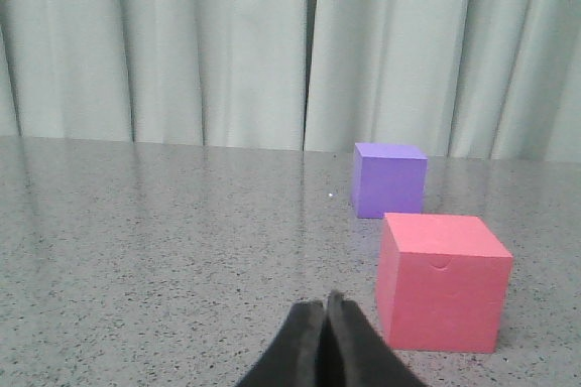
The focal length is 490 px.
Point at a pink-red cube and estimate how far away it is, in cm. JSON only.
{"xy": [445, 266], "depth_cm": 25.6}
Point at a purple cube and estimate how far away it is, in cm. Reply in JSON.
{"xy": [388, 178], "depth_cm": 45.6}
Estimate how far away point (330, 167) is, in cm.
64.0
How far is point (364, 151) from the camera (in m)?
0.47
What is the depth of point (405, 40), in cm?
66.7
